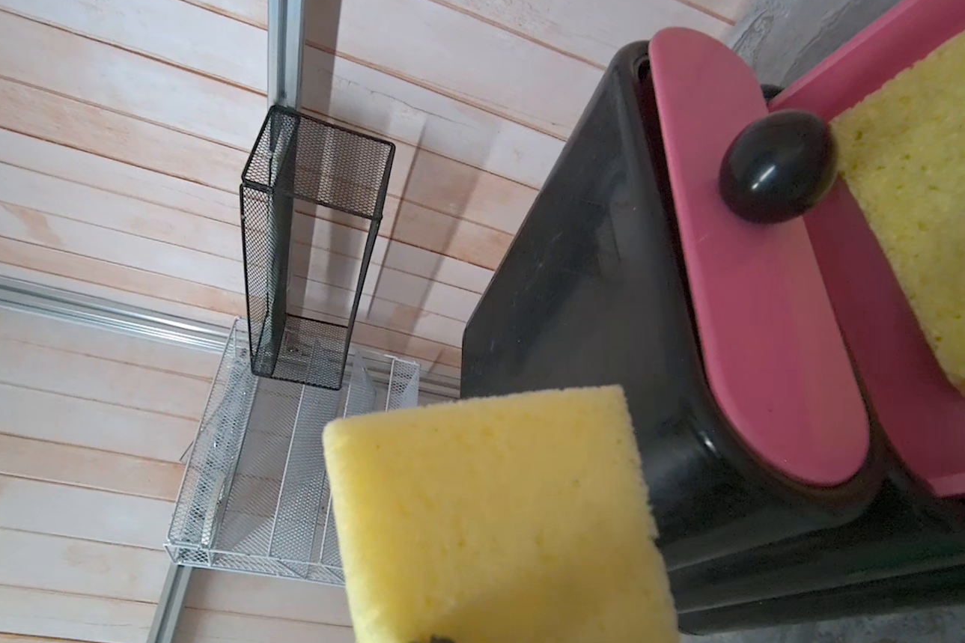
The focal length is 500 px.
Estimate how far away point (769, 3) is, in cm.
39.5
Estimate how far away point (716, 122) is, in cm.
18.1
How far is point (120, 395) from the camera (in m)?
0.808
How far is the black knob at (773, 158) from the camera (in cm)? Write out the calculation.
True size ≈ 3.0 cm
Opposite edges: (755, 122), (801, 214)
Size in pixels = √((801 − 755)² + (214 − 122)²) = 103 px
Depth = focal length × true size ÷ size in pixels = 500 × 3.0 ÷ 103 = 14.6 cm
